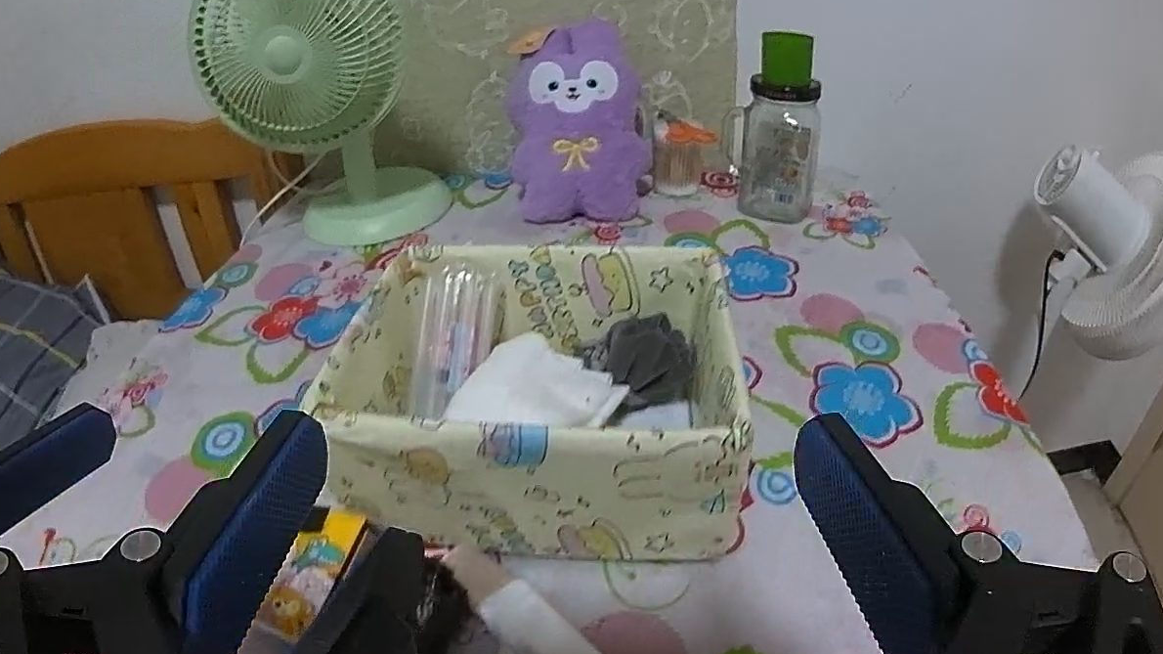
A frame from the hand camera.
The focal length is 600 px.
The displacement taking the purple plush toy at [582, 156] to the green lid at [784, 50], expressed in the camera's left/right, up/down and forward/back, is 19 cm to the right, 10 cm up and 7 cm back.
To sit at the horizontal centre of the frame, the green desk fan should move right.
The green desk fan is the target; the vertical direction the purple plush toy needs to travel in the image is up.
